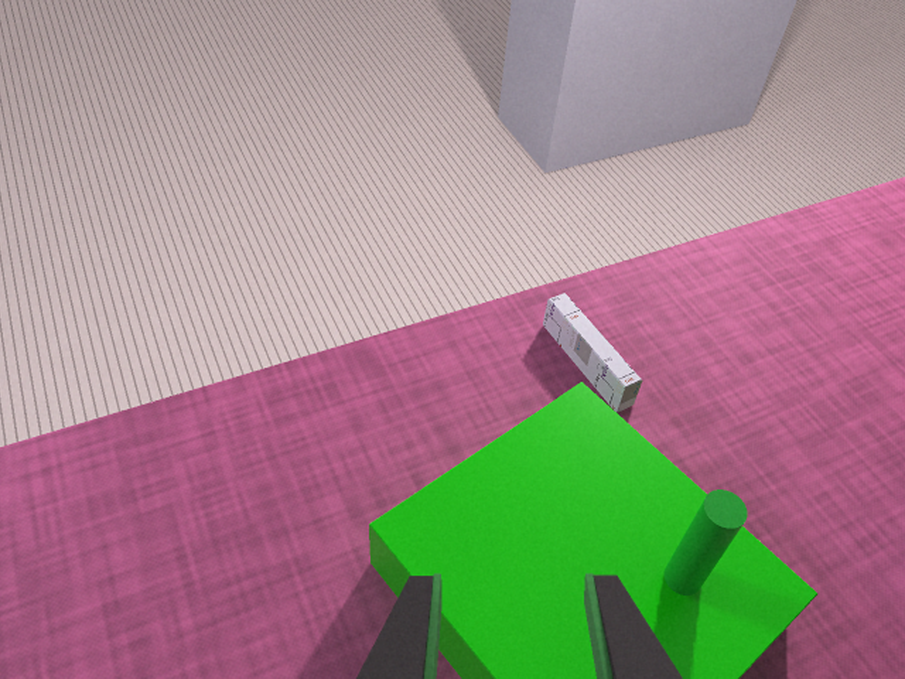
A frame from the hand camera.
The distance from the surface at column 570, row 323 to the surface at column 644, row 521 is 14.3 cm.
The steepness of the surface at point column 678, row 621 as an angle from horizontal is 0 deg.
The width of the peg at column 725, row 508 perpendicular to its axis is 1.7 cm.
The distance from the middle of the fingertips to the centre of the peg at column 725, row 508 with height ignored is 14.6 cm.
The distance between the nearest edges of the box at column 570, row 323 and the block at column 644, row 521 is 2.7 cm.
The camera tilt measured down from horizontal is 48 deg.
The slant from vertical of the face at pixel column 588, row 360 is 1 deg.
